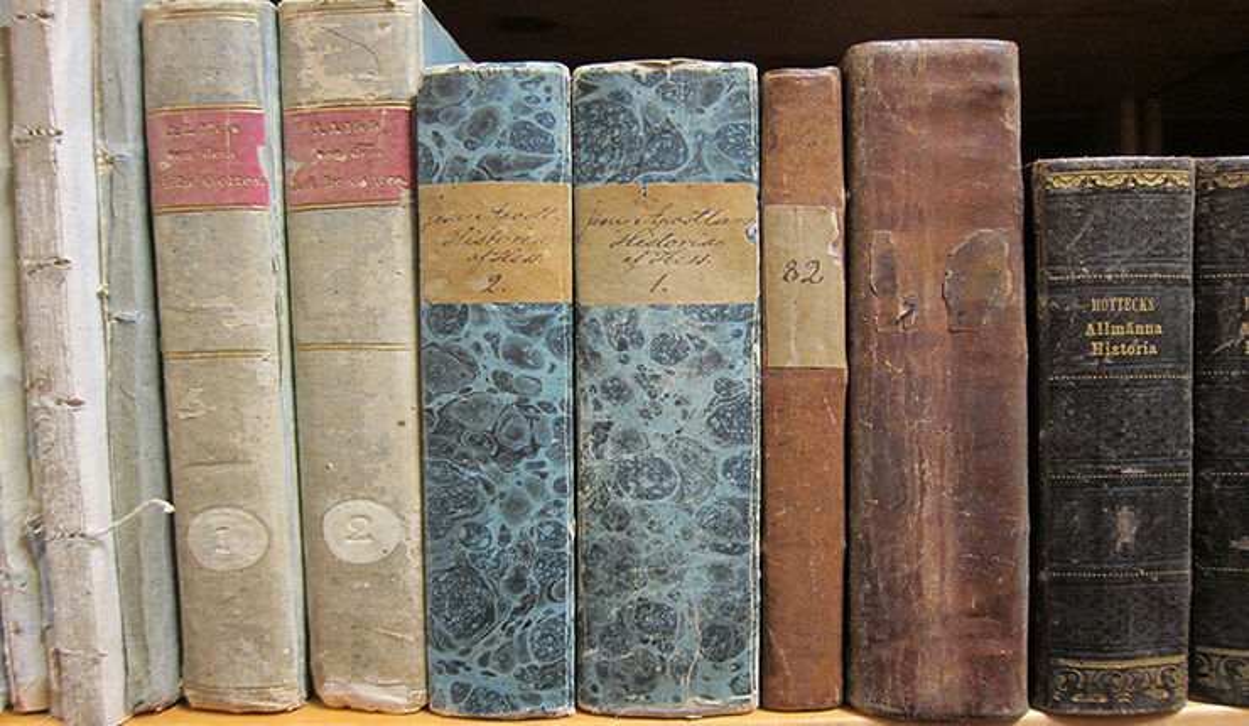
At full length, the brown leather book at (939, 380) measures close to 21 centimeters.
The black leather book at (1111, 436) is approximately 5 centimeters in width.
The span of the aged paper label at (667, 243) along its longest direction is 5 centimeters.
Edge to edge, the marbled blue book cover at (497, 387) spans 4 centimeters.
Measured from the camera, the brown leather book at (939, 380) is 32 centimeters away.
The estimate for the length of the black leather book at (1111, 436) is 17 centimeters.
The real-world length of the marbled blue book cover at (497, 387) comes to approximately 20 centimeters.
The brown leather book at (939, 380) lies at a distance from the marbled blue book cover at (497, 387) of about 14 centimeters.
